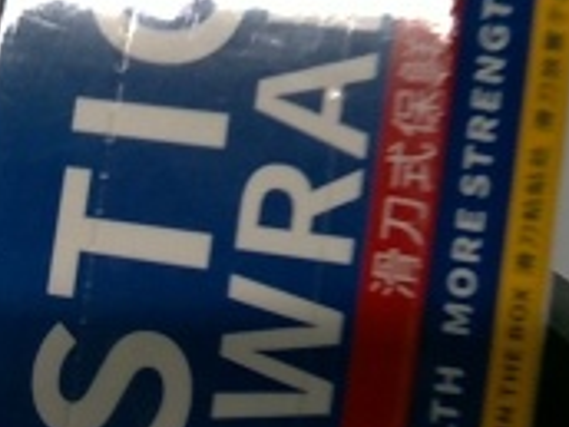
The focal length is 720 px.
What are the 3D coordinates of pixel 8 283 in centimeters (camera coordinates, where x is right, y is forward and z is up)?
(-2.2, 5.5, -0.6)

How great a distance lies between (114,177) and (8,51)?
1.5 cm

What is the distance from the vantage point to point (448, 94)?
0.062 m

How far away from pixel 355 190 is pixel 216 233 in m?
0.012

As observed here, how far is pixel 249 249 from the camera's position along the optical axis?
6.2cm

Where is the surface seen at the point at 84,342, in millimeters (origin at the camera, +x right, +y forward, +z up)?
(-17, 60, -11)

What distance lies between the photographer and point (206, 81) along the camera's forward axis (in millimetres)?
63

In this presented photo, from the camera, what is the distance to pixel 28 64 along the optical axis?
6.2 cm

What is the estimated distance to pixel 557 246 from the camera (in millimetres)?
127

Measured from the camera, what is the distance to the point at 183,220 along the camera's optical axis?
6.1 centimetres

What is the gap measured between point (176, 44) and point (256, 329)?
26 mm

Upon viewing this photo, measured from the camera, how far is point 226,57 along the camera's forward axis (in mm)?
63

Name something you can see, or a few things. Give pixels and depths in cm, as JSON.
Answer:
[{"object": "wrap box", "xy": [246, 253], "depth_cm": 6.1}]

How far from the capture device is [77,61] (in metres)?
0.062
